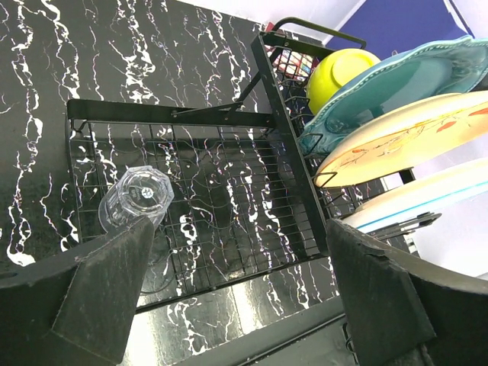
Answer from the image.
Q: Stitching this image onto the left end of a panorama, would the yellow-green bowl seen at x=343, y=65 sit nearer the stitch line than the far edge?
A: yes
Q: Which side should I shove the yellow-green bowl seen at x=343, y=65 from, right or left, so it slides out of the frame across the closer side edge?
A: left
